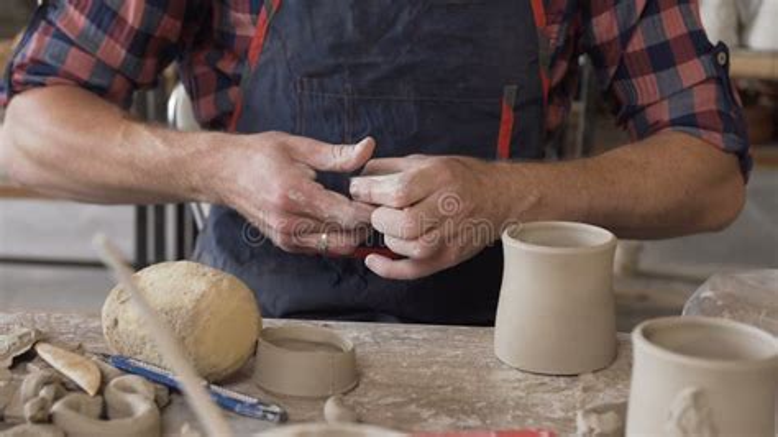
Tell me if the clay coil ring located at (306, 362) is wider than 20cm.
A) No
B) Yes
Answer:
A)
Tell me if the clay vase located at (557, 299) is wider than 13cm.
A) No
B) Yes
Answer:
A)
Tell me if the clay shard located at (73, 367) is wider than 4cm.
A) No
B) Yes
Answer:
A)
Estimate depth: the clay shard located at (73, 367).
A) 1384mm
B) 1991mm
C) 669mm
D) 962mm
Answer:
A)
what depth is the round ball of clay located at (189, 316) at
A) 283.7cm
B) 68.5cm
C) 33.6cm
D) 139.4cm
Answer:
D)
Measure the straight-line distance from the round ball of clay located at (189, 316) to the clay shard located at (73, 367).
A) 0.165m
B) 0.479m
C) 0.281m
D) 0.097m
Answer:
D)
